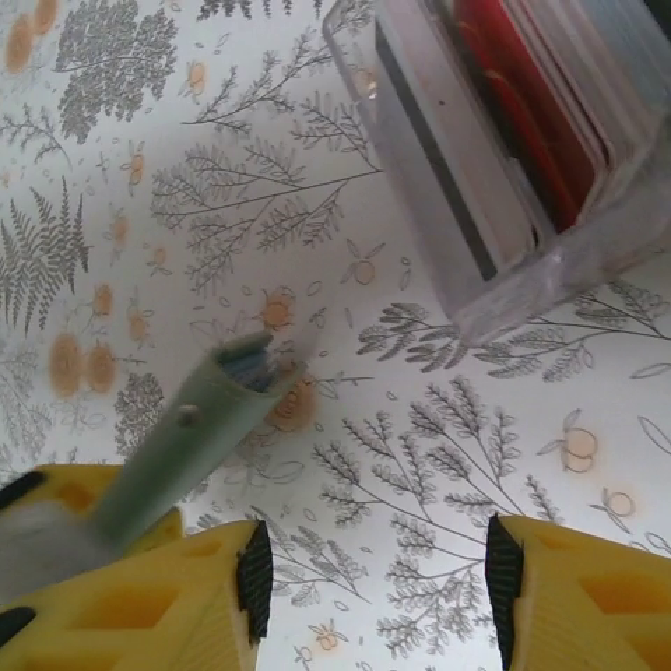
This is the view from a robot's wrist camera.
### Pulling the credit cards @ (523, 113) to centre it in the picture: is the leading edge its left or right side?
left

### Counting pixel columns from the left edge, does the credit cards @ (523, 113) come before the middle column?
no

